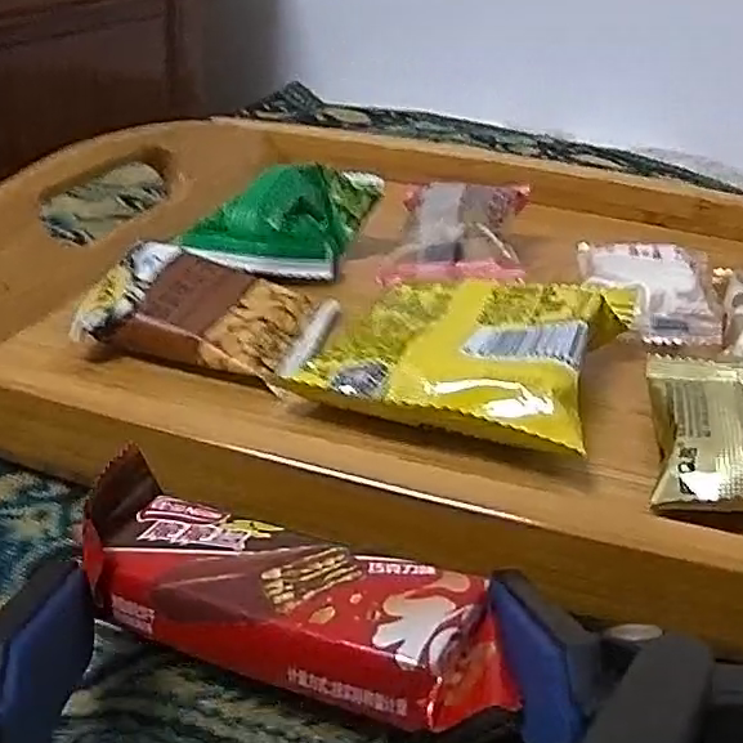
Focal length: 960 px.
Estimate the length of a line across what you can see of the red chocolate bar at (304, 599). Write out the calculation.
Actual size ≈ 2.3 cm
Edge pixels: (274, 685), (326, 542)
Apparent size = √((326 − 274)² + (685 − 542)²) = 152 px
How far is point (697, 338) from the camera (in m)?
0.26
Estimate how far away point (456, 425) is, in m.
0.22
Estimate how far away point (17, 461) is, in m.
0.23
